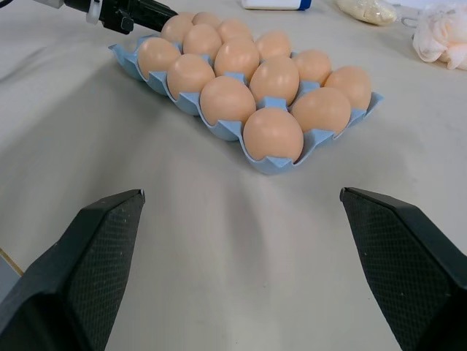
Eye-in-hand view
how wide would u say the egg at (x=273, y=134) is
43 millimeters
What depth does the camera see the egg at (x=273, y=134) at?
198 millimeters
